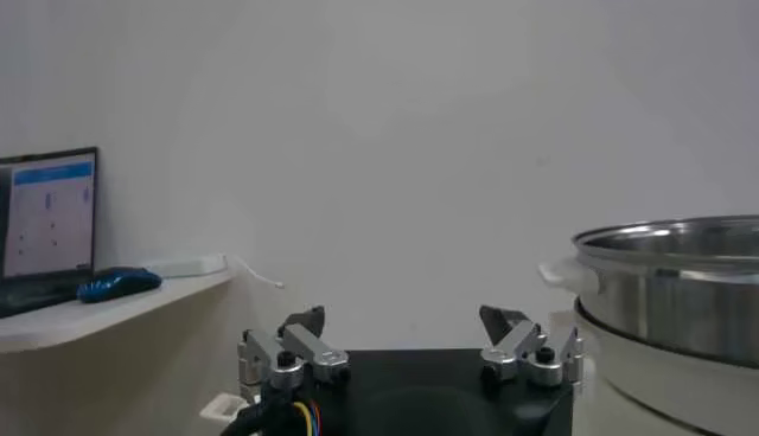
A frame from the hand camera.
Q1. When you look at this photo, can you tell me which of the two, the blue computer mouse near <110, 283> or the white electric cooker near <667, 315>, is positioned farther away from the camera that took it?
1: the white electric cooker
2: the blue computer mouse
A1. 2: the blue computer mouse

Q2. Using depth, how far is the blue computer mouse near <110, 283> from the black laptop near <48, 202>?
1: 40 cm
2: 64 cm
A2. 1: 40 cm

